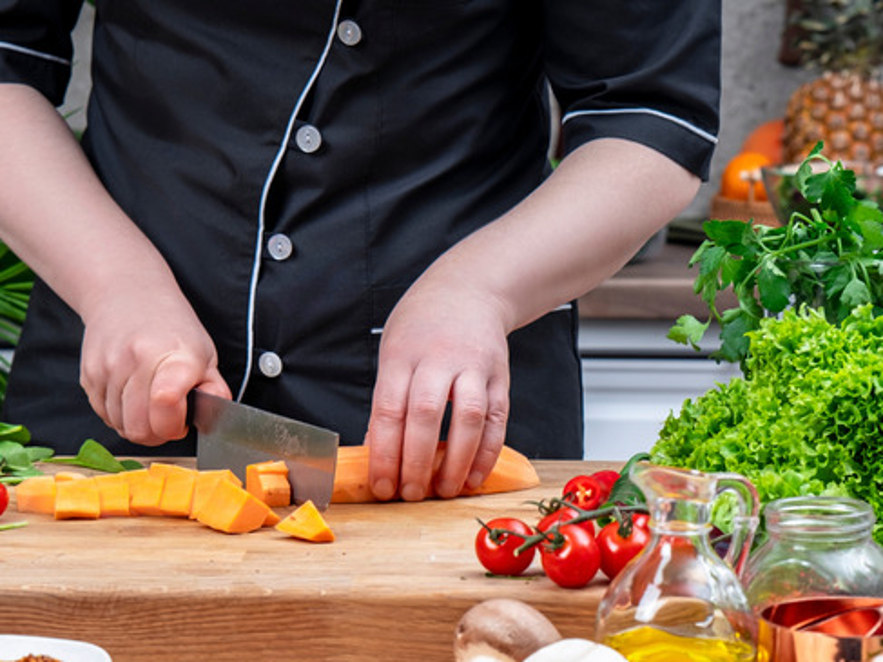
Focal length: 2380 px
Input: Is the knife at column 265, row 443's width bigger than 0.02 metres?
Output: yes
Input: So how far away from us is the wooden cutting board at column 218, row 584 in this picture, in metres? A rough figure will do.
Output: It's roughly 1.4 metres from the lens.
